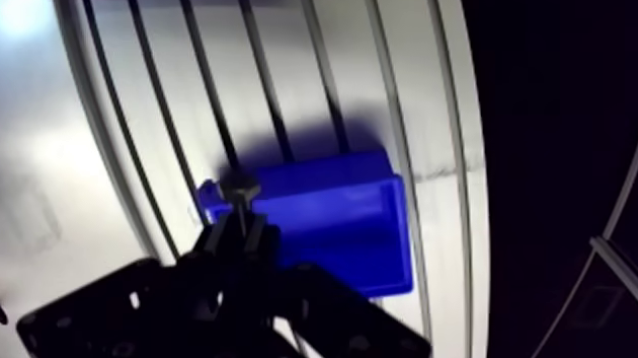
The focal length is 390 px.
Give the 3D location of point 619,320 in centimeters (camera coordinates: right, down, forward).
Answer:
(161.1, 74.1, 150.9)

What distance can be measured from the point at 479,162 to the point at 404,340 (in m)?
0.273

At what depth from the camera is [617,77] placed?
3.563 feet

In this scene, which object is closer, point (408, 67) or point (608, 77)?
point (408, 67)

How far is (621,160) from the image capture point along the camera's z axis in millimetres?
1216

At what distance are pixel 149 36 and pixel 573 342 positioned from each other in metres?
2.225

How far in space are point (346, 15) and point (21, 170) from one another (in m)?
0.391

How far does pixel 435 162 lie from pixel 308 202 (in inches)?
4.79

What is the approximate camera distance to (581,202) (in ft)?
4.284

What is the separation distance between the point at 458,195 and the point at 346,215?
0.350ft

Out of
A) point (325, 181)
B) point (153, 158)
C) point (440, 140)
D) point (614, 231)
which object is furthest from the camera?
point (614, 231)

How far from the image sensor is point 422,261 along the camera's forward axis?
1.253ft

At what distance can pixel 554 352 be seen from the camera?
1643 mm

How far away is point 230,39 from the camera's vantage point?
30.6 cm

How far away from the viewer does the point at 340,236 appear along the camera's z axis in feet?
1.210

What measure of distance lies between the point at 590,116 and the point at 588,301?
954mm

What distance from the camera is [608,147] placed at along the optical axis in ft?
3.942

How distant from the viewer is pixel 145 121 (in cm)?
33.7

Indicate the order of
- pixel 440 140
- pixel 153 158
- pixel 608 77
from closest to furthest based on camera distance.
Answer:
pixel 440 140, pixel 153 158, pixel 608 77

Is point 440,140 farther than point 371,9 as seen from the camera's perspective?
Yes

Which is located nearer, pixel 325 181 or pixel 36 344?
pixel 36 344

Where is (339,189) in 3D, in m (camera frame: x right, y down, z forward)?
(0.014, 0.007, 0.271)

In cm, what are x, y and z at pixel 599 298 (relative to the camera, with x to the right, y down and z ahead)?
(139.1, 57.8, 148.6)
